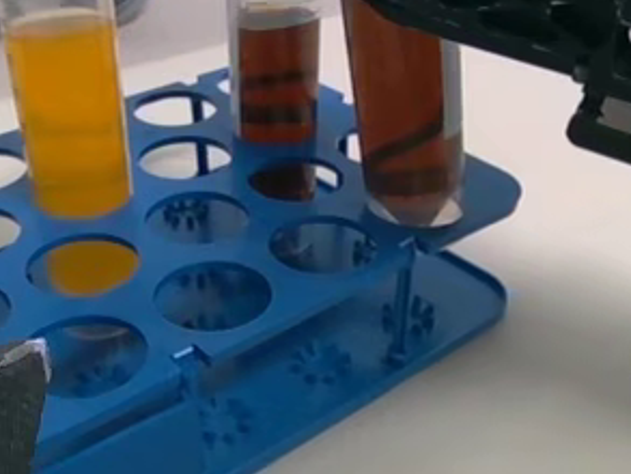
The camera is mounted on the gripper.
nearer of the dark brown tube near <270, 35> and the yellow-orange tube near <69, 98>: yellow-orange tube
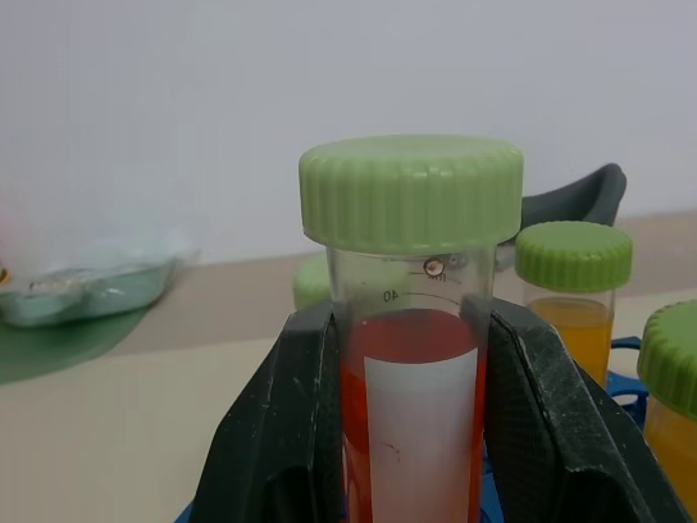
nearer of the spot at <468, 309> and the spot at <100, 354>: spot at <468, 309>
